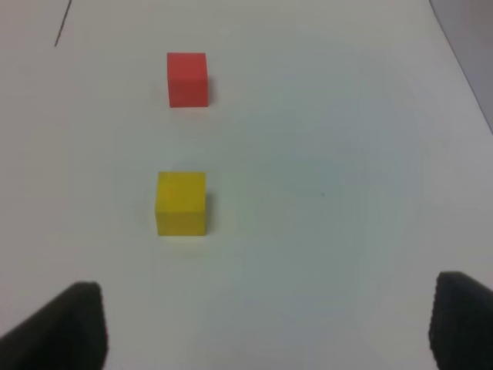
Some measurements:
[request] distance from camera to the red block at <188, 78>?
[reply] 47.6 centimeters
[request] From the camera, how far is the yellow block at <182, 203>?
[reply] 38.3 centimeters
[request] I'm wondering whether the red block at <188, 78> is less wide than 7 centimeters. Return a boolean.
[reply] true
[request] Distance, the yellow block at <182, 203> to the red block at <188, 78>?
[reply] 15.4 centimeters
